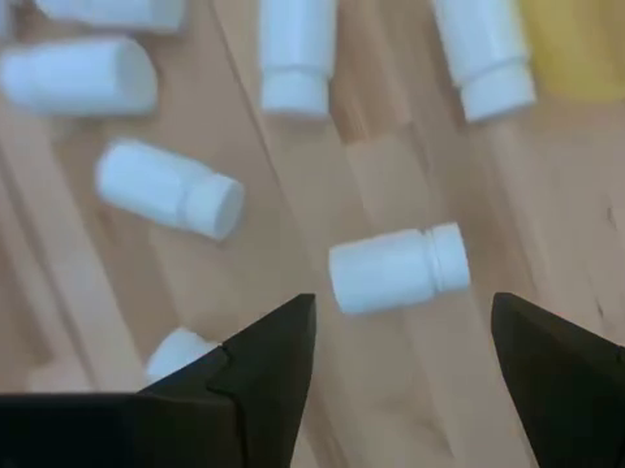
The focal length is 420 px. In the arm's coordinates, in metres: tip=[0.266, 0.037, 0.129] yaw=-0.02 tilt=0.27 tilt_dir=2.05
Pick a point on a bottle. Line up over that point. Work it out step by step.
Bottle: at (393, 268)
Where the gripper would land: (413, 247)
Gap right in the picture: about -0.010 m
Gap up in the picture: about -0.010 m
Picture right, in the arm's axes = (cos(yaw), sin(yaw)) = (cos(-0.02), sin(-0.02)) = (1.000, -0.020)
Picture up, in the arm's axes = (-sin(yaw), cos(yaw)) = (0.020, 1.000)
Move = gap right * picture right + gap up * picture up = -0.010 * (1.000, -0.020) + (-0.010) * (0.020, 1.000) = (-0.010, -0.010) m
Goal = tip + move = (0.266, 0.037) + (-0.010, -0.010) = (0.256, 0.027) m
Distance to move = sqrt((-0.010)^2 + (-0.010)^2) = 0.014 m
Lined up already (within 0.02 m)? 0.014 < 0.02, so yes
